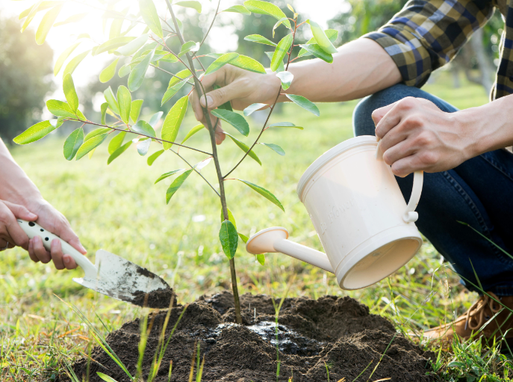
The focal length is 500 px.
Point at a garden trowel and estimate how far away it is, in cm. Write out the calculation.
Pixel: (110, 273)
Edges: (18, 222), (169, 303)
Span in pixels = √((169 − 18)² + (303 − 222)²) = 171 px
True span ≈ 25.0 cm
Distance from the camera = focal length × true span / span in pixels = 500 × 25.0 / 171 = 73.1 cm
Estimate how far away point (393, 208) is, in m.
0.576
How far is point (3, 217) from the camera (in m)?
0.700
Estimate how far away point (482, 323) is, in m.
0.727
